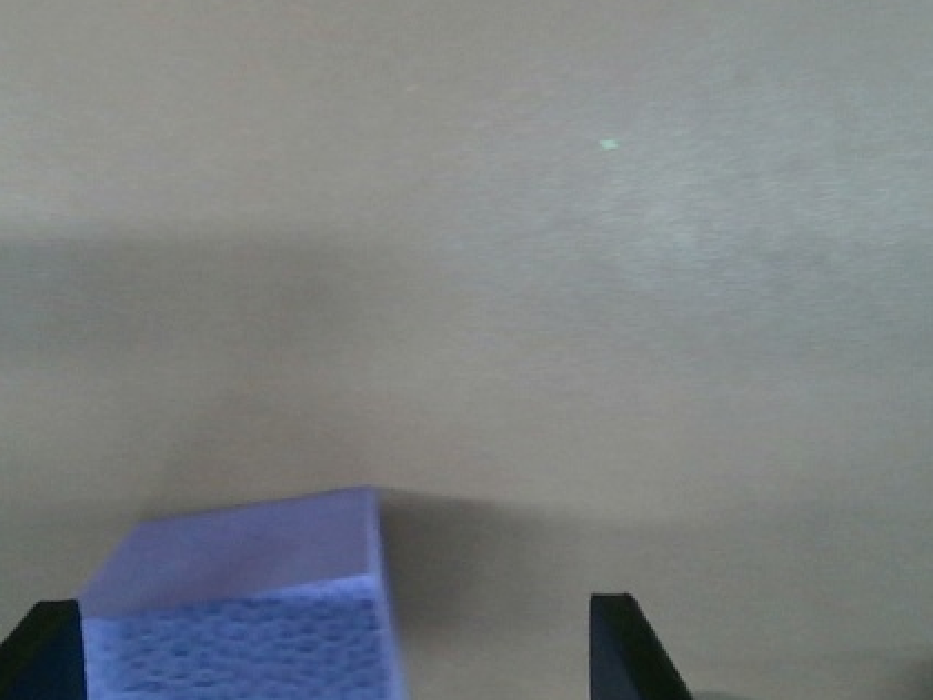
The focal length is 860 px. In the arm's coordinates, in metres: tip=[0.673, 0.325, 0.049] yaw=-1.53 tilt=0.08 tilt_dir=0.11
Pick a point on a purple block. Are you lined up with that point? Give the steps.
Purple block: at (261, 663)
Spot straight below the gripper: (337, 612)
Error right in the image ≈ -0.013 m
Error up in the image ≈ -0.006 m
Image right, in the arm's axes = (cos(yaw), sin(yaw)) = (cos(-1.53), sin(-1.53)) = (0.041, -0.999)
Image up, in the arm's axes = (-sin(yaw), cos(yaw)) = (0.999, 0.041)
Move = error right · image right + error up · image up = -0.013 · (0.041, -0.999) + (-0.006) · (0.999, 0.041) = (-0.007, 0.013) m
Target = tip + move = (0.673, 0.325) + (-0.007, 0.013) = (0.666, 0.338) m
Distance to move = √((-0.007)² + 0.013²) = 0.015 m
Lined up (within 0.02 m)? 0.015 < 0.02, so yes
